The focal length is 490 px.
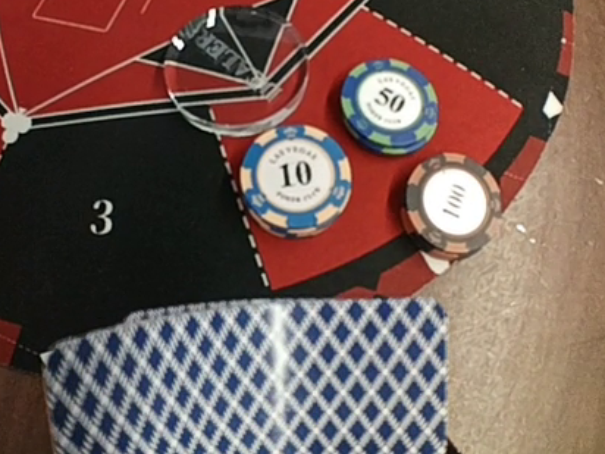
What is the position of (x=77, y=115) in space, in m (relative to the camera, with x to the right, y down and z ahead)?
(-0.097, -0.047, 0.193)

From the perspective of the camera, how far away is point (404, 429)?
66 millimetres

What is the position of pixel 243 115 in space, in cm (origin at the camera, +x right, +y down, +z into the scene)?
(-2.4, -4.4, 19.3)

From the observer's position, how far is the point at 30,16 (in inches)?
8.05

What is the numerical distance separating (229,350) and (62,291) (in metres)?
0.144

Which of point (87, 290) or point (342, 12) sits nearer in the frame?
point (87, 290)

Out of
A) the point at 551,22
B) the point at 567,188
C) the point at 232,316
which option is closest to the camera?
the point at 232,316

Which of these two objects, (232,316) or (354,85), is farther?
(354,85)

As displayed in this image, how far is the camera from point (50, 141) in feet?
0.620

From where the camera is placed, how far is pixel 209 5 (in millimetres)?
210

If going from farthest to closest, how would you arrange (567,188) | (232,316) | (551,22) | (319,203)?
(551,22), (567,188), (319,203), (232,316)

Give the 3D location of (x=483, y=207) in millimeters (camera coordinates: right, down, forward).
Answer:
(70, -7, 182)

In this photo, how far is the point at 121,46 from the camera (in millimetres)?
202

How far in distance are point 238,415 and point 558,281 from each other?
0.175 metres

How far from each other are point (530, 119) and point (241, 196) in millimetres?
133

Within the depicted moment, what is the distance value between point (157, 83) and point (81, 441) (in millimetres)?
175

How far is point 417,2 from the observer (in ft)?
0.712

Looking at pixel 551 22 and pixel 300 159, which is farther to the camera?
pixel 551 22

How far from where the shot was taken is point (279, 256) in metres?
0.183

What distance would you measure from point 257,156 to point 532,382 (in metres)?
0.141

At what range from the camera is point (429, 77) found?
206mm

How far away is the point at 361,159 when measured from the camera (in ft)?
0.638

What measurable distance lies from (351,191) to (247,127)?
48mm
